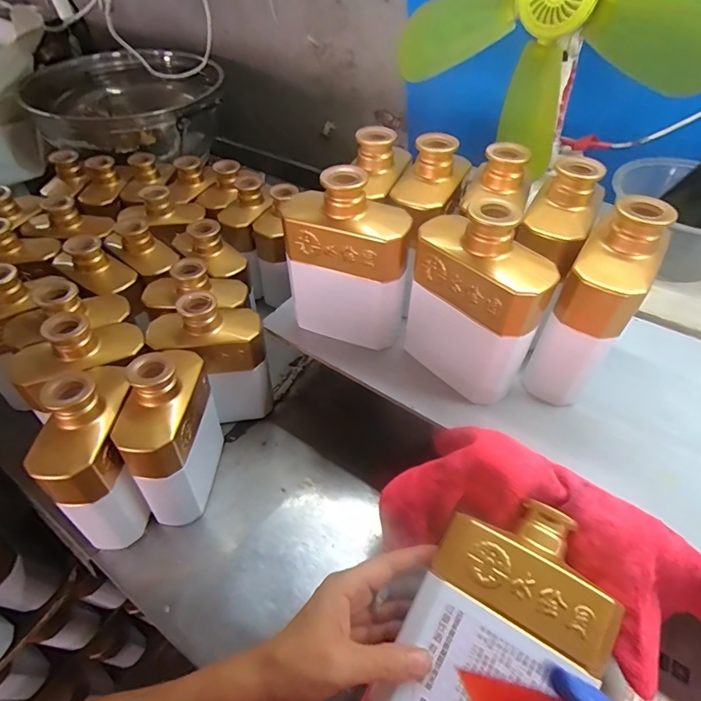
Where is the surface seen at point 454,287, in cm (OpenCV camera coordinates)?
(8.0, -4.8, 32.9)

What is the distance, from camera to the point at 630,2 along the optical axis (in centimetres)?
36.7

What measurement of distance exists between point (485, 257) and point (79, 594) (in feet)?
2.185

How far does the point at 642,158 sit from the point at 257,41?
2.357 feet

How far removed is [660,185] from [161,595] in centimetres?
68.7

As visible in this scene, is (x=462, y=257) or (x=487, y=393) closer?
(x=462, y=257)

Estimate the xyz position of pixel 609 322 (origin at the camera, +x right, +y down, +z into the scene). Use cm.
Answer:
(18.8, -2.0, 31.0)

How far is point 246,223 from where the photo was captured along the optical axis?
569 millimetres

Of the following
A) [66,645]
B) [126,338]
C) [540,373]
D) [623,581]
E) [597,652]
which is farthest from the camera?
[66,645]

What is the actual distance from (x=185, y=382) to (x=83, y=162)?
418mm

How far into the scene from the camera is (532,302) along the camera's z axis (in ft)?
0.989

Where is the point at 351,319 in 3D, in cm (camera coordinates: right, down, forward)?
(0.1, -3.0, 41.6)

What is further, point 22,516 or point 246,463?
point 22,516

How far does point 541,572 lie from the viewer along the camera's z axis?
0.882 feet

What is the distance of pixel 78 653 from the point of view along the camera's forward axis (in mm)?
637

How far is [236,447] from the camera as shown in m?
0.487

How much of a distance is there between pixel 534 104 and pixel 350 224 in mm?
253

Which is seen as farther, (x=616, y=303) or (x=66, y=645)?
(x=66, y=645)

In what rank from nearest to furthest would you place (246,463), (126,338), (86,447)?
(86,447), (126,338), (246,463)

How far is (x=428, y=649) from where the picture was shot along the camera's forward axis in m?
0.267

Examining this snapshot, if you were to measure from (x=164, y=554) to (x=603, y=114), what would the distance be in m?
0.683

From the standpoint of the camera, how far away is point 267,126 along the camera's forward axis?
0.947 m

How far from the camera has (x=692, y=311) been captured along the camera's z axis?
17.41 inches
